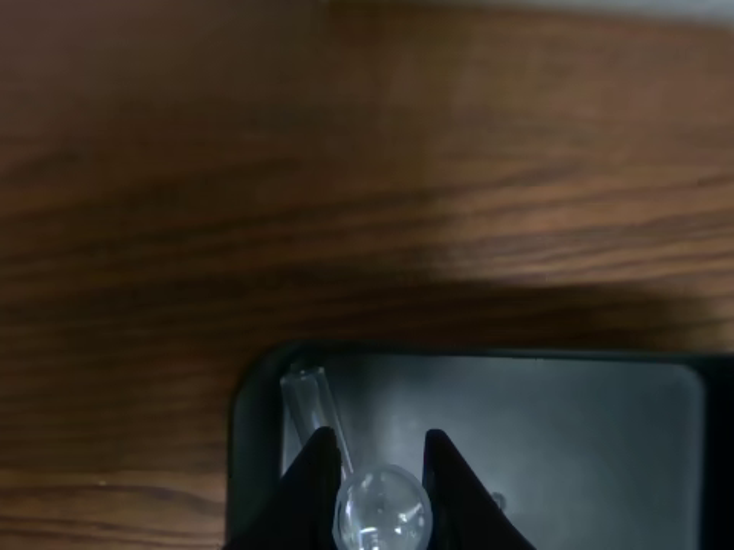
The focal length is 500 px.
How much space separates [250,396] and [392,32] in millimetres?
153

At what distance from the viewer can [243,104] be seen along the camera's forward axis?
0.194 metres

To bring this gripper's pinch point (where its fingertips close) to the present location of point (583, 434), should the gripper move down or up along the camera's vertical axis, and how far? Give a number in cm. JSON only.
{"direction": "down", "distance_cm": 2.7}

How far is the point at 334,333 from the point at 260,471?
0.058 metres

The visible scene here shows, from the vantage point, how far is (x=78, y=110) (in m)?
0.192

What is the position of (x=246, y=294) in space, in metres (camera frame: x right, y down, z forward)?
(-0.046, 0.007, 0.191)

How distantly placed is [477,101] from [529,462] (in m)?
0.144

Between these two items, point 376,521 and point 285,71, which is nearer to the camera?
point 376,521

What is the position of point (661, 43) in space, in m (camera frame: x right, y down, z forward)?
(0.122, -0.096, 0.200)

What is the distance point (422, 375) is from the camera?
0.190 m

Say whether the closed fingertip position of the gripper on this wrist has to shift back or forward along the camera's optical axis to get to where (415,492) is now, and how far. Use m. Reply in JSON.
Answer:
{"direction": "back", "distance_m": 0.019}

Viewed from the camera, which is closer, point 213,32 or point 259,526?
point 259,526

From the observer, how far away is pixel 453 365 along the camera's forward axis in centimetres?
19.1

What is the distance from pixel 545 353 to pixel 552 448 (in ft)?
0.122

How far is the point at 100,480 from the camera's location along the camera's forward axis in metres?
0.188

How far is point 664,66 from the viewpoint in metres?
0.200

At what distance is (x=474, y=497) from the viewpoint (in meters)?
0.071

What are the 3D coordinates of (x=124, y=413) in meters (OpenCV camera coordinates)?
(-0.091, 0.052, 0.188)

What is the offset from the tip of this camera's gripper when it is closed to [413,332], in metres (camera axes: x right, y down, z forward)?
(0.015, -0.014, 0.095)

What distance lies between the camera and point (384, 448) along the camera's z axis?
189 millimetres

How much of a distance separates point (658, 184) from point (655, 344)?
2.57 inches

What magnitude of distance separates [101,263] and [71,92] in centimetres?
6.7

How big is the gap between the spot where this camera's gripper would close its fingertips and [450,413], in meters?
0.100

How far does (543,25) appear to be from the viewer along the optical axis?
0.652 ft
